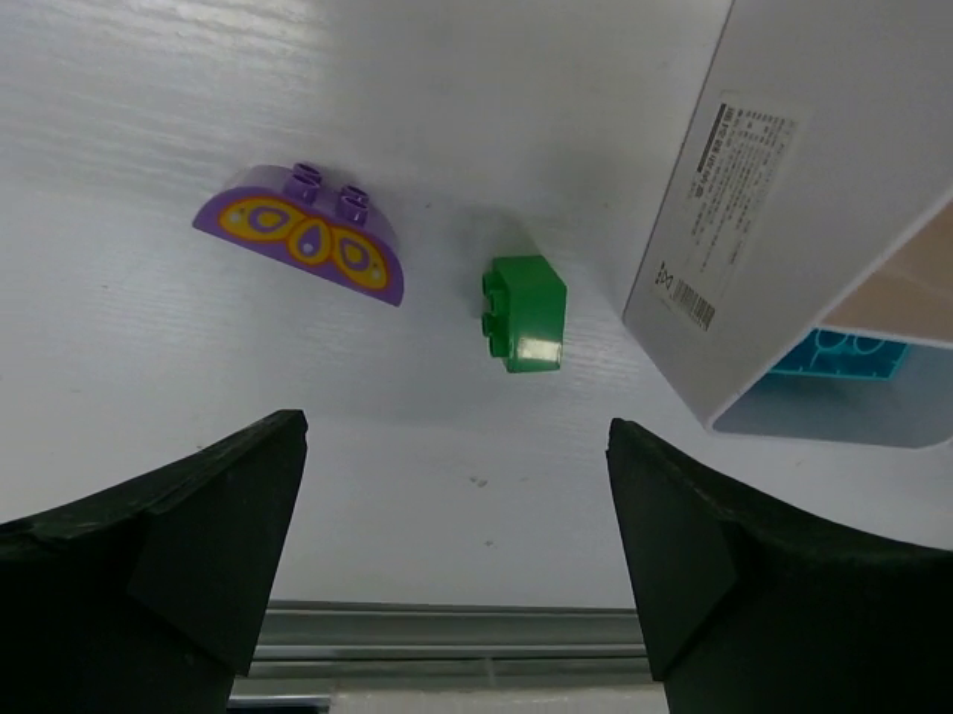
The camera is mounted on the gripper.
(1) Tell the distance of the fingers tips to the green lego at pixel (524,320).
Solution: 58 mm
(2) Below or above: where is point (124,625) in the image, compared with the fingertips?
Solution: Below
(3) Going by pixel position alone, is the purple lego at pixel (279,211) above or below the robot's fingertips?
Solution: Above
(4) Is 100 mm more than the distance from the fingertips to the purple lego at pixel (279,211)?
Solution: Yes
